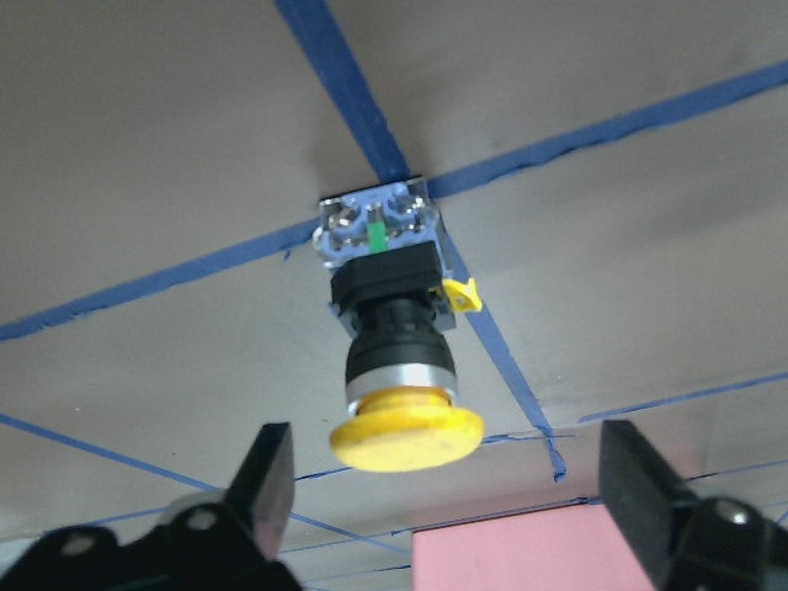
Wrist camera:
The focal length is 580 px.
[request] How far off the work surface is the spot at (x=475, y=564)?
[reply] It's 4.1 cm up.
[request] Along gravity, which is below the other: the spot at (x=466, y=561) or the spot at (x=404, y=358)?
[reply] The spot at (x=466, y=561) is lower.
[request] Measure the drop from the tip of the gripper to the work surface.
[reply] The drop is 6.8 cm.
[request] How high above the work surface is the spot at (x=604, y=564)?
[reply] Its height is 5.8 cm.
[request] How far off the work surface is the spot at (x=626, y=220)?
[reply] Its height is 0.0 cm.
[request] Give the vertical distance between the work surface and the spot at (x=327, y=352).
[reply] It's 0.0 cm up.
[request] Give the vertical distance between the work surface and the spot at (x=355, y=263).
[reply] It's 2.9 cm up.
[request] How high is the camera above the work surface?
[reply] It's 12.2 cm up.
